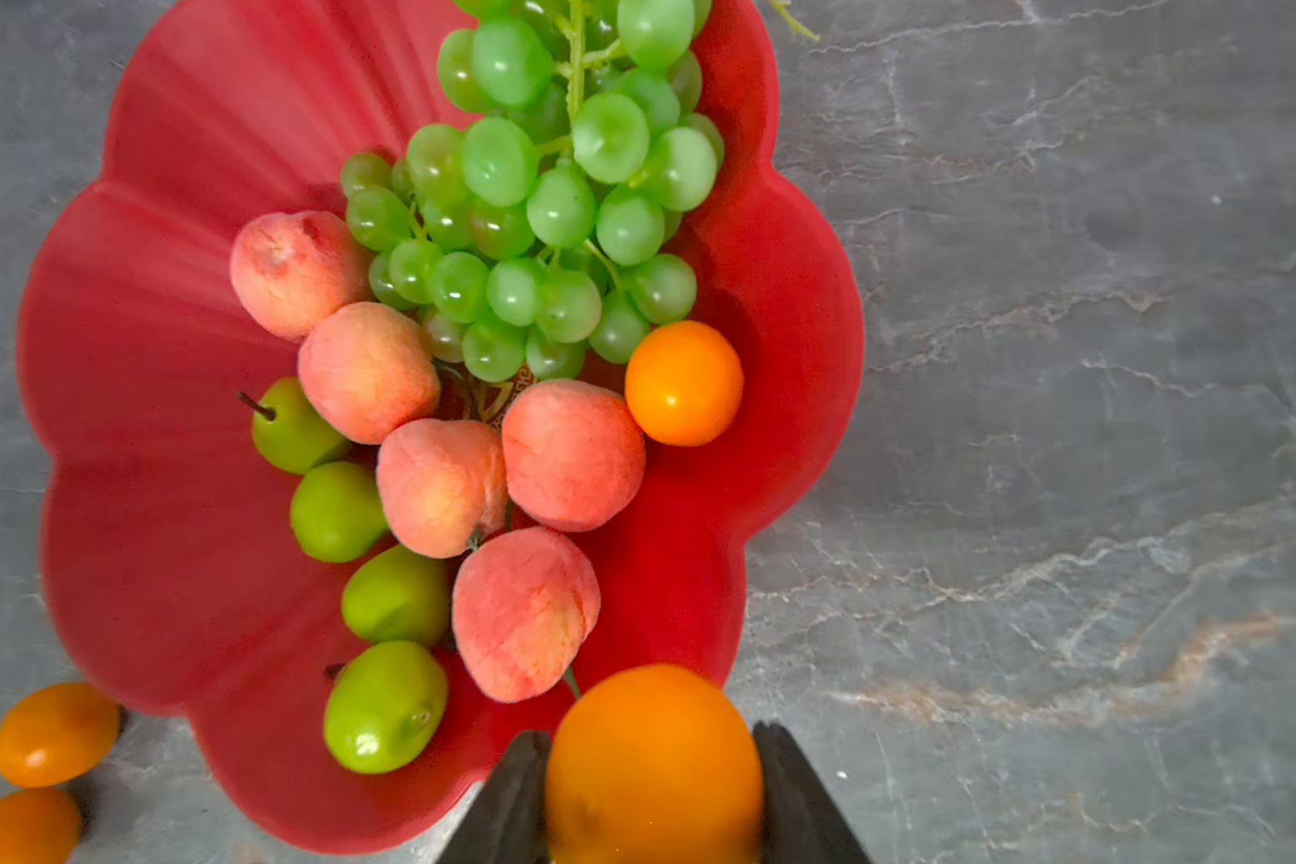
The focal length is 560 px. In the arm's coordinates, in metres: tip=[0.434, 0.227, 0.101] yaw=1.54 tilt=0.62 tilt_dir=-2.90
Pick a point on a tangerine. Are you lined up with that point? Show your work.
Tangerine: at (655, 797)
Spot straight below the gripper: (652, 757)
Error right in the picture ≈ 0.005 m
Error up in the picture ≈ 0.003 m
Picture right, in the arm's axes = (cos(yaw), sin(yaw)) = (cos(1.54), sin(1.54)) = (0.031, 1.000)
Picture up, in the arm's axes = (-sin(yaw), cos(yaw)) = (-1.000, 0.031)
Move = error right × picture right + error up × picture up = 0.005 × (0.031, 1.000) + 0.003 × (-1.000, 0.031) = (-0.003, 0.005) m
Target = tip + move = (0.434, 0.227) + (-0.003, 0.005) = (0.431, 0.232) m
Length of the move = √((-0.003)² + 0.005²) = 0.006 m
Lined up (within 0.02 m)? 0.006 < 0.02, so yes
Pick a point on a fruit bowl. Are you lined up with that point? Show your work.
Fruit bowl: at (152, 423)
Spot straight below the gripper: (652, 757)
Error right in the picture ≈ -0.184 m
Error up in the picture ≈ 0.066 m
Picture right, in the arm's axes = (cos(yaw), sin(yaw)) = (cos(1.54), sin(1.54)) = (0.031, 1.000)
Picture up, in the arm's axes = (-sin(yaw), cos(yaw)) = (-1.000, 0.031)
Move = error right × picture right + error up × picture up = -0.184 × (0.031, 1.000) + 0.066 × (-1.000, 0.031) = (-0.072, -0.182) m
Target = tip + move = (0.434, 0.227) + (-0.072, -0.182) = (0.362, 0.045) m
Length of the move = √((-0.072)² + (-0.182)²) = 0.196 m
Lined up (within 0.02 m)? 0.196 ≥ 0.02, so no
